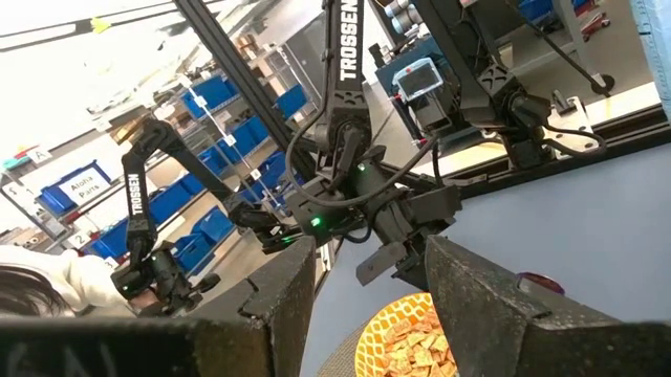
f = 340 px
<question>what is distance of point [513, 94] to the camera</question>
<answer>~1.5 ft</answer>
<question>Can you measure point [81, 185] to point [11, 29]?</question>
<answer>~3.8 ft</answer>
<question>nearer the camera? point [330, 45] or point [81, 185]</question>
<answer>point [330, 45]</answer>
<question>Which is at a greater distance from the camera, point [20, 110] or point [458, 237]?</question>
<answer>point [20, 110]</answer>
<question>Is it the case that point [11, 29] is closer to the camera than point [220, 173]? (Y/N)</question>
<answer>Y</answer>
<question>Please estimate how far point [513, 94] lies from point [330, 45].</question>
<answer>~0.8 ft</answer>
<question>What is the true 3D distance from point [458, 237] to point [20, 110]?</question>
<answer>~11.1 ft</answer>
